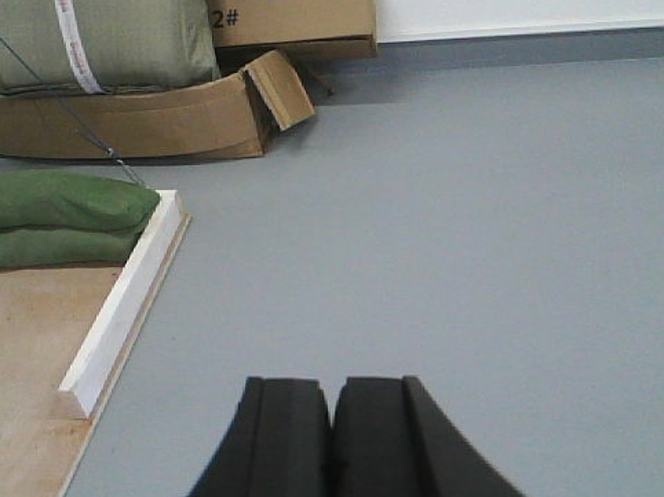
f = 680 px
From the viewpoint of this photo, the point at 449,40 is two hundred thirty-three centimetres away.
Between the point at 586,478 and the point at 416,255, the one closer to the camera is the point at 586,478.
Out of the point at 398,270 and the point at 75,386, closest to the camera is the point at 75,386.
The distance between the lens and the point at 340,46 is two hundred six centimetres.
The z-distance from the camera to the point at 521,4 is two hundred twenty-four centimetres.
The point at 340,46 lies at a distance from the point at 449,40 of about forty-seven centimetres.
As the crow flies, the point at 521,4 to the point at 398,270 is one hundred nineteen centimetres.
